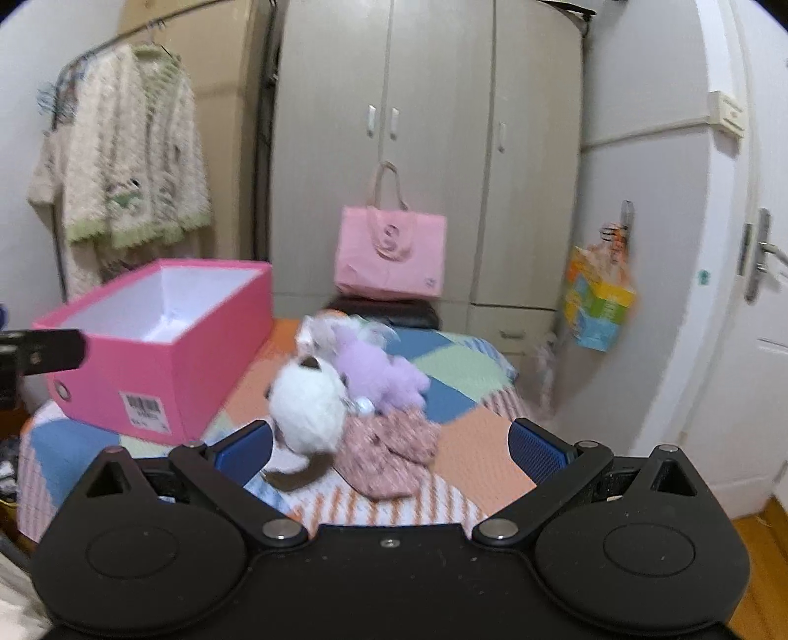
proximity winner the purple plush toy vs the white plush @ 308,399: the white plush
estimated width of the white plush @ 308,399: 2.7 in
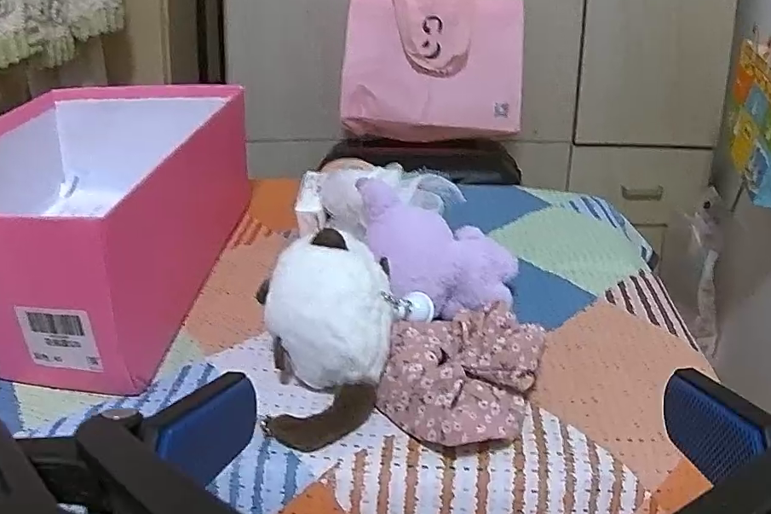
proximity winner the purple plush toy vs the pink box: the pink box
